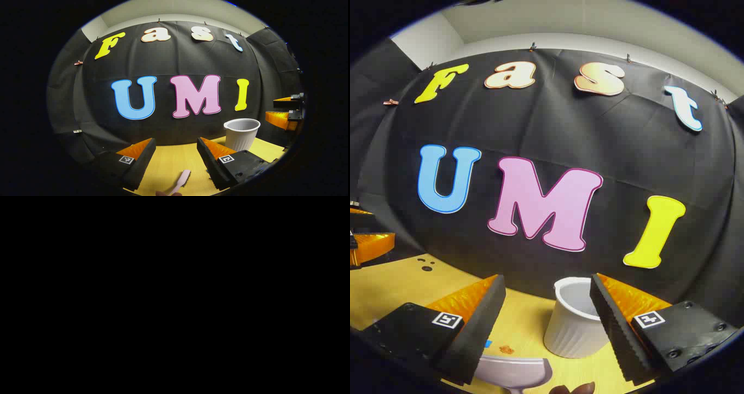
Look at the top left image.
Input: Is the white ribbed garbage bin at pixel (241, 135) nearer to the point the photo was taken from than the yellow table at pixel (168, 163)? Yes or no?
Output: Yes.
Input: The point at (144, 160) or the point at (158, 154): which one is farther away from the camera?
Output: point at (158, 154)
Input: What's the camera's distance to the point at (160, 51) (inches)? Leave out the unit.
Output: 19.4
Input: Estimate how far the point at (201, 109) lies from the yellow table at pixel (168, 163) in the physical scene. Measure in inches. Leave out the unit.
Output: 17.9
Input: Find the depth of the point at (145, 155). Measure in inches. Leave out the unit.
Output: 3.3
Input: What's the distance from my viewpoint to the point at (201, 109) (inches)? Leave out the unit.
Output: 21.3
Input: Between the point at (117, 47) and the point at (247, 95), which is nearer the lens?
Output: point at (117, 47)
